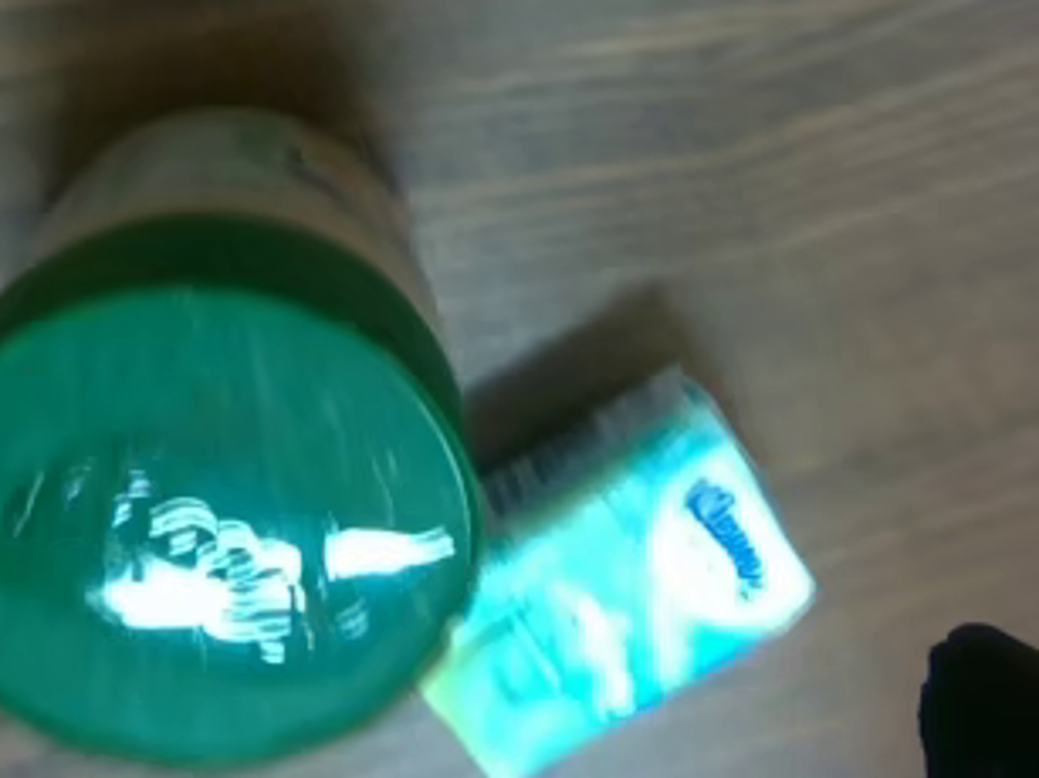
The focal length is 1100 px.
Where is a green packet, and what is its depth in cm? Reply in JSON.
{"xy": [648, 580], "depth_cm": 19.9}
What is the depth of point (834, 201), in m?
0.21
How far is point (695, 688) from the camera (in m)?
0.25
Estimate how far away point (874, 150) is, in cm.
20.4
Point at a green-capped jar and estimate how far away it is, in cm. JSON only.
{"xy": [187, 505], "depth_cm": 11.9}
